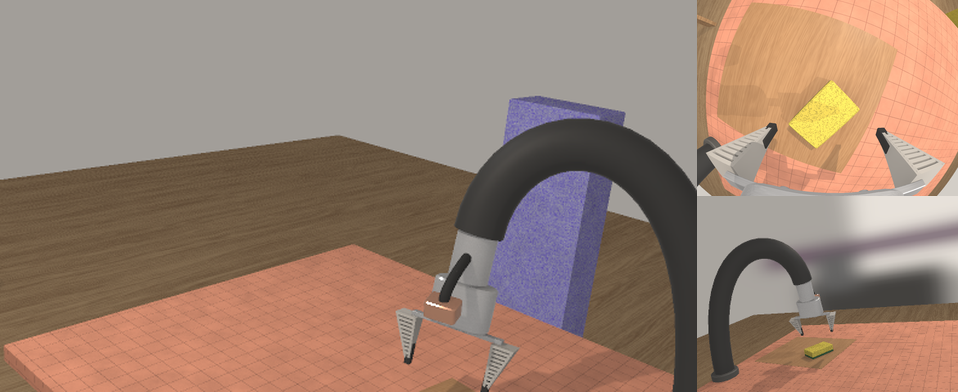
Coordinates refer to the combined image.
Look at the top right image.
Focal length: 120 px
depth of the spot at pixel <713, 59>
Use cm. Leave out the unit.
17.0

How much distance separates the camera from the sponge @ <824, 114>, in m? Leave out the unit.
0.164

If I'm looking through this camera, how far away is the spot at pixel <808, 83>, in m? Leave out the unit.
0.183

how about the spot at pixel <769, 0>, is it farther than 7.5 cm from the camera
yes

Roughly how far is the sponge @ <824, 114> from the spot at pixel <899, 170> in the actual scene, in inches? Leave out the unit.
4.7

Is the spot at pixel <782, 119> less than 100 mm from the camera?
no

